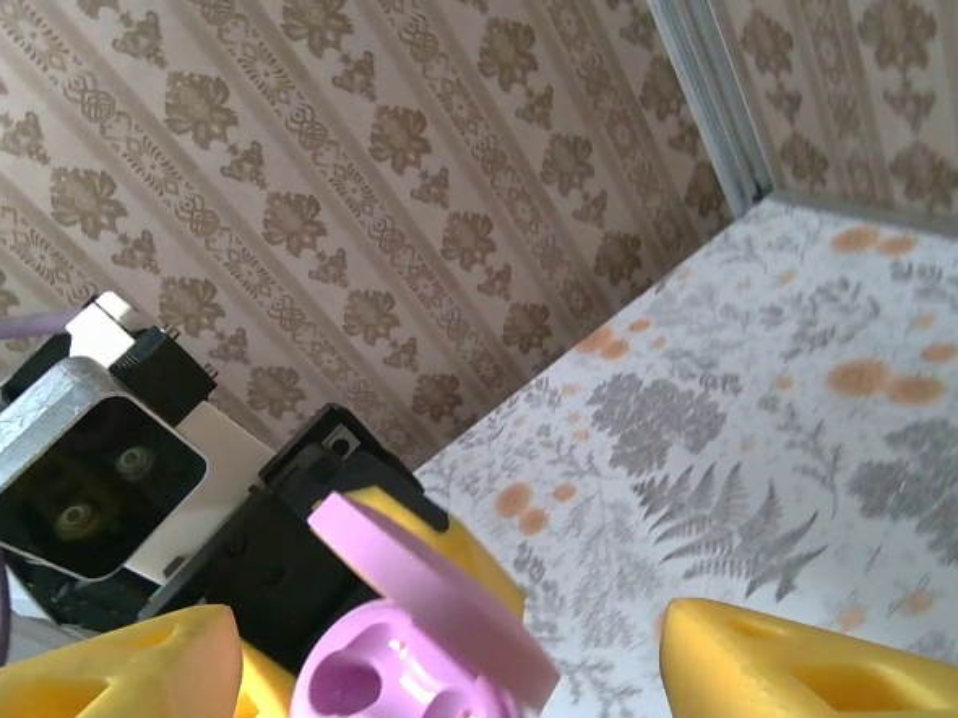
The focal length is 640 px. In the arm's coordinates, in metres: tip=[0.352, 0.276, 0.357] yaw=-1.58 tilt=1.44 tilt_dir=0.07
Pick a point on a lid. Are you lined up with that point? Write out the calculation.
Lid: at (455, 609)
Where the gripper would land if it went straight down: (518, 696)
Offset right in the image ~ -0.003 m
Offset up in the image ~ 0.010 m
Image right, in the arm's axes = (cos(yaw), sin(yaw)) = (cos(-1.58), sin(-1.58)) = (-0.009, -1.000)
Image up, in the arm's axes = (-sin(yaw), cos(yaw)) = (1.000, -0.009)
Move = offset right * image right + offset up * image up = -0.003 * (-0.009, -1.000) + 0.010 * (1.000, -0.009) = (0.010, 0.003) m
Goal = tip + move = (0.352, 0.276) + (0.010, 0.003) = (0.362, 0.279) m
Distance to move = sqrt(0.010**2 + 0.003**2) = 0.010 m
Lined up (within 0.02 m)? 0.010 < 0.02, so yes
